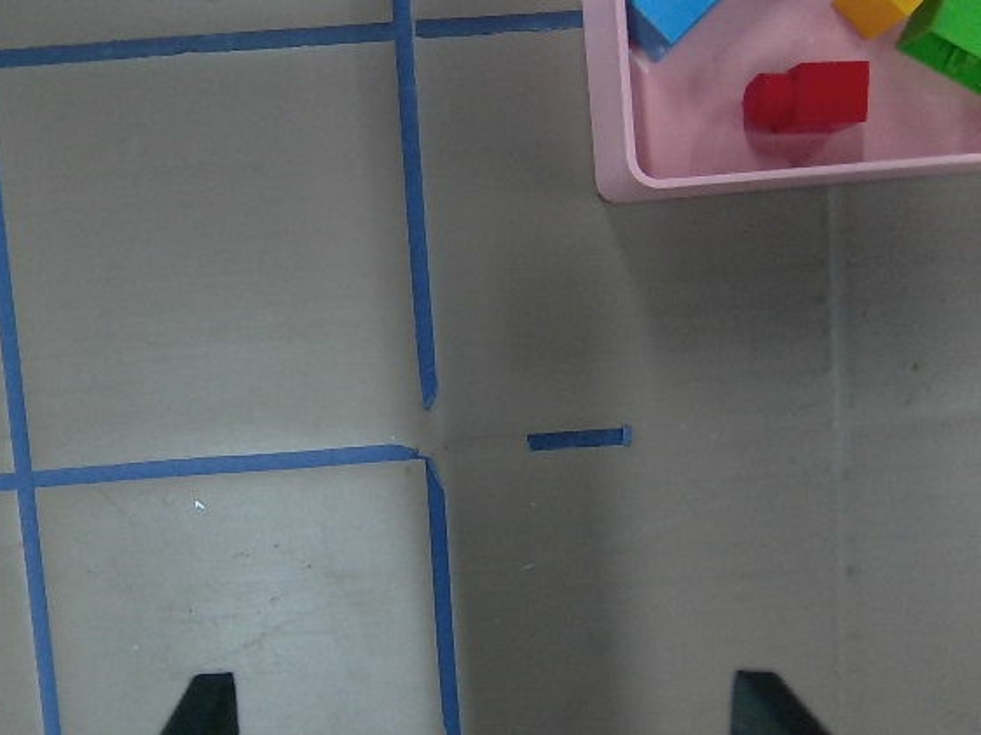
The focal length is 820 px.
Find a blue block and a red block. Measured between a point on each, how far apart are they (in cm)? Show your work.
Blue block: pixel (669, 2), depth ≈ 42.9 cm
Red block: pixel (819, 95), depth ≈ 44.2 cm
Difference in the image plane ≈ 9.6 cm
Depth difference = 44.2 − 42.9 = 1.3 cm
Distance = √(difference in the image plane² + depth difference²) = √(9.6² + 1.3²) = 9.7 cm
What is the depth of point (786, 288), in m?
0.48
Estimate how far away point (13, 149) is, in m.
0.46
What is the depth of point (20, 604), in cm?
49.2
